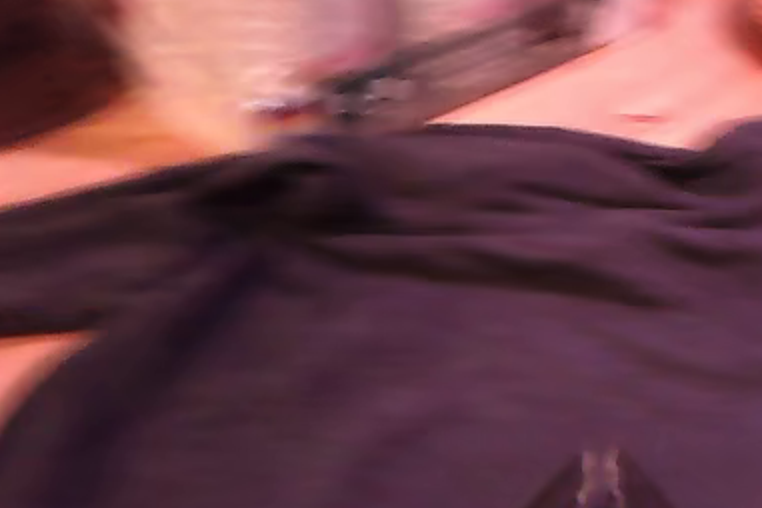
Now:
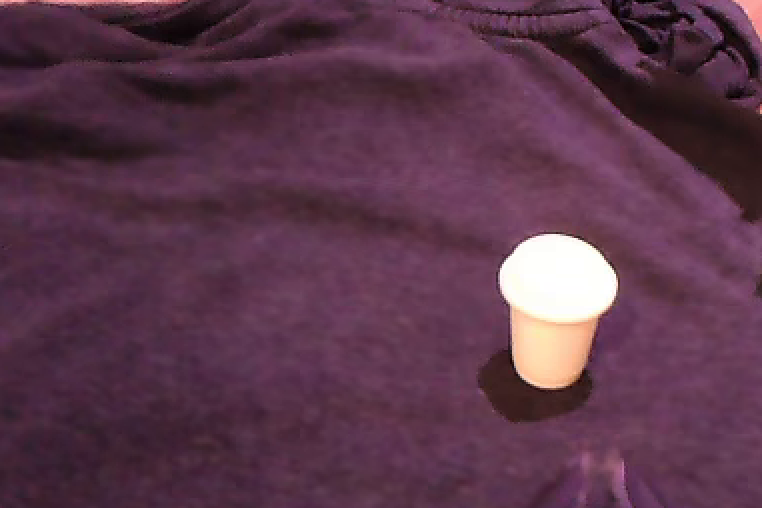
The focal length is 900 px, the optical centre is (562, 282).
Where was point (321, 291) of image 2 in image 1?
out of view
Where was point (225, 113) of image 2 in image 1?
[733, 277]
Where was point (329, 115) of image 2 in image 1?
out of view
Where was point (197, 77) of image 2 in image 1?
[714, 241]
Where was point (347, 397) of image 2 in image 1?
out of view
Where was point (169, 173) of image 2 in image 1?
[686, 332]
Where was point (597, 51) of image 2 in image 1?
out of view
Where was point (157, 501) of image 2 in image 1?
out of view
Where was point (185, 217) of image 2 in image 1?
[705, 383]
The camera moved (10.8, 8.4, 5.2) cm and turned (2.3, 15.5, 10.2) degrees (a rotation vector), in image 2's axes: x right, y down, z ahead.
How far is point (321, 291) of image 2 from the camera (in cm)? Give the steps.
In image 1: out of view, so can't triangulate
Depth ≈ 32.4 cm
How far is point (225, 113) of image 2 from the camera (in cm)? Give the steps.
In image 1: (733, 277)
Lens distortion: small
With the camera's turn undone = (733, 277) rotated by (-2.3, -15.5, -10.2) degrees = (488, 305)
Parallax in x = 488 - 225 = 263 px
Pixels from centre = 488 - 562 = -74 px
Depth = (focal length * move right - pixels from centre * move ahead) / parallax = (900 * 10.8 - (-74) * 5.2) / 263 = (9720 - (-384.8)) / 263 = 10104.8 / 263 = 38.4 cm
